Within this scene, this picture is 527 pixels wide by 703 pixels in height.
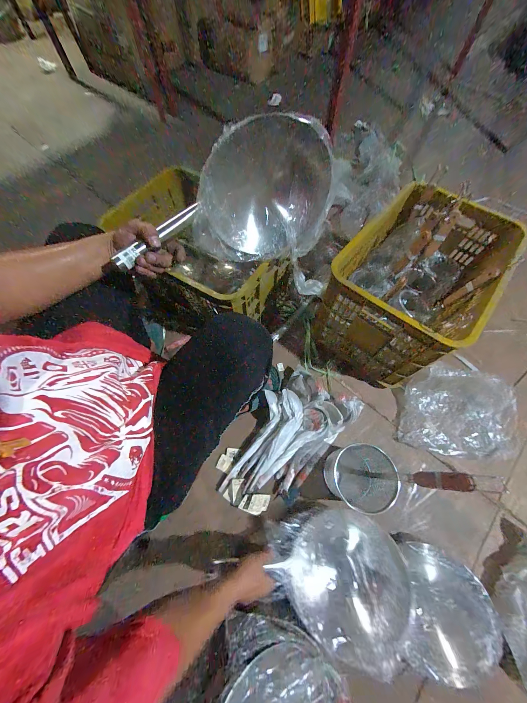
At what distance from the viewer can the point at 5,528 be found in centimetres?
16.6

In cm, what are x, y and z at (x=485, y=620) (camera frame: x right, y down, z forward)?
(45.7, 55.4, 50.1)

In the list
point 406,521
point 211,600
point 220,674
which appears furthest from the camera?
point 406,521

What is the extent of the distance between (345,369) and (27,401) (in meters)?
0.78

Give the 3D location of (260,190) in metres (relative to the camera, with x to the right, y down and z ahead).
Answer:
(-0.005, -0.324, 0.489)

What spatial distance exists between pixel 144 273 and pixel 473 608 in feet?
3.13

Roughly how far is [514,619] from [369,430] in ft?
1.57

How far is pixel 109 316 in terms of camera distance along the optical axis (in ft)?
1.48

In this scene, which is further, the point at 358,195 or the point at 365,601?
the point at 358,195

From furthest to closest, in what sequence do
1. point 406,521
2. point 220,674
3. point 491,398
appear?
1. point 491,398
2. point 406,521
3. point 220,674

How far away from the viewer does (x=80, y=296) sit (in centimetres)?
41.8

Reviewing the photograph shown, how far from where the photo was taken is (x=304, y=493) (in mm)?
696

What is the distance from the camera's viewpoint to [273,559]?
0.56 metres

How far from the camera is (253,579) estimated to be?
18.93 inches

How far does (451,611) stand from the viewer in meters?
0.53

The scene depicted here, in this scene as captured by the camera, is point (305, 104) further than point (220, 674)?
No

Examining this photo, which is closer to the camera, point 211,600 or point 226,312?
point 211,600

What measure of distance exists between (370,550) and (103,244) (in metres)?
0.89

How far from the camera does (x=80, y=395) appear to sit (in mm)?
325

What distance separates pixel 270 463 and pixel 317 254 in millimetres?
783

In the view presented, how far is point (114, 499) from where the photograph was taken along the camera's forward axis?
0.870 ft

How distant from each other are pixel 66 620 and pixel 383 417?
0.82m

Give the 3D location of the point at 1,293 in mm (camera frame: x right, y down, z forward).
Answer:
(-381, -84, 352)
